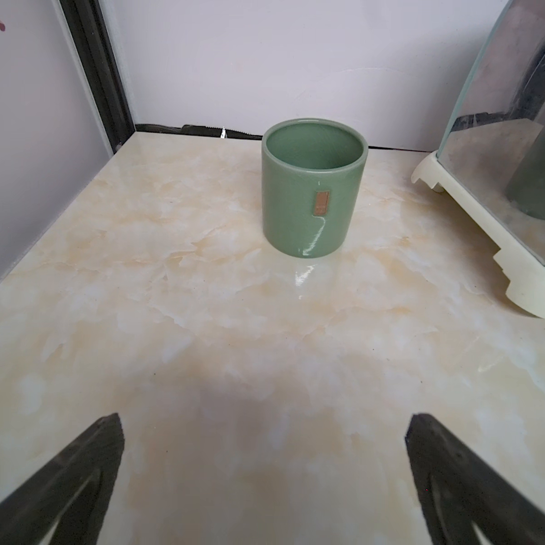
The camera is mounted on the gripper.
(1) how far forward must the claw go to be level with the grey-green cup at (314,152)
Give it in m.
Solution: 0.212 meters.
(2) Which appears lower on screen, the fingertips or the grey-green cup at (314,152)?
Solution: The fingertips.
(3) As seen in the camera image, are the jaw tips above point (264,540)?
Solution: Yes.
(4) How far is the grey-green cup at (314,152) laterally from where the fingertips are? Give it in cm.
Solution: Right 4.6 centimeters.
